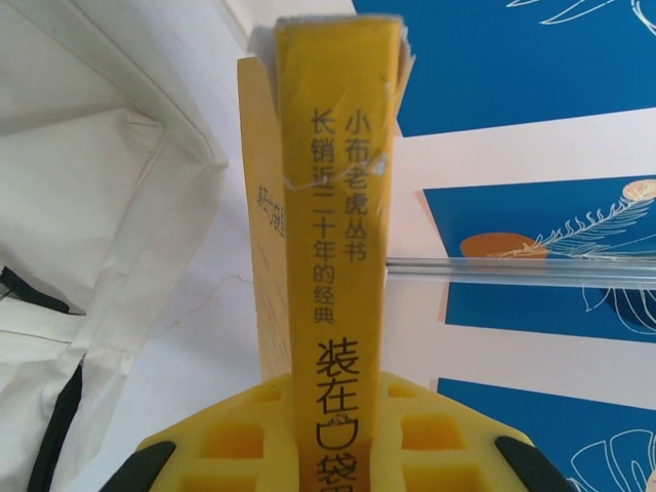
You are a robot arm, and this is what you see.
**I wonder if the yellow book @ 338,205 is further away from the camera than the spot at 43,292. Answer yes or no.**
no

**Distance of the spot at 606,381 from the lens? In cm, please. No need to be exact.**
Depth: 68 centimeters.

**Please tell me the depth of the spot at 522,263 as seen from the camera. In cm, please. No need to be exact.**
It's about 81 centimeters away.

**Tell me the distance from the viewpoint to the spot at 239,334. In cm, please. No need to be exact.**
I'd estimate 45 centimeters.

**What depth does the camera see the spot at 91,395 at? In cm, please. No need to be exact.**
I'd estimate 28 centimeters.

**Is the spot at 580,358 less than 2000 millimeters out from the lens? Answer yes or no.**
yes

